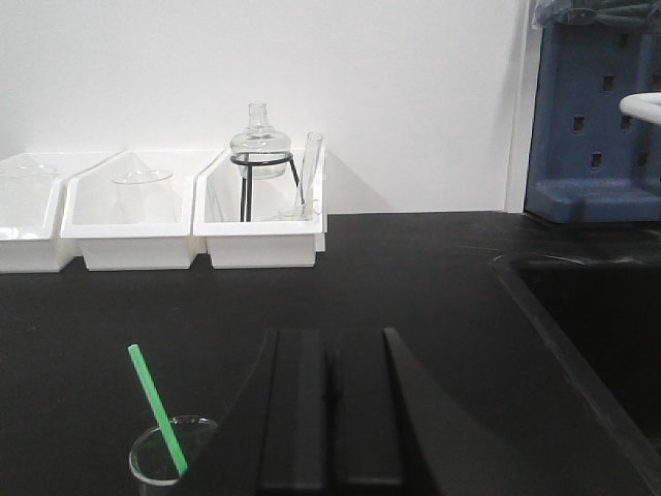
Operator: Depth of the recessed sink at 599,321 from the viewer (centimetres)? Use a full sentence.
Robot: From where the picture was taken, the recessed sink at 599,321 is about 65.2cm away.
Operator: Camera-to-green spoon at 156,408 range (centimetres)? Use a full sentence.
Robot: The distance from the camera to the green spoon at 156,408 comes out to 29.6cm.
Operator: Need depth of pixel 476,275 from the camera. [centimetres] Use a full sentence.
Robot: By my estimate, pixel 476,275 is 60.7cm from the camera.
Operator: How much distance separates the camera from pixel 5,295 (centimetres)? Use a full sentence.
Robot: The depth at pixel 5,295 is 58.7cm.
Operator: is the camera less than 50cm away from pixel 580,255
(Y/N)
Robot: N.
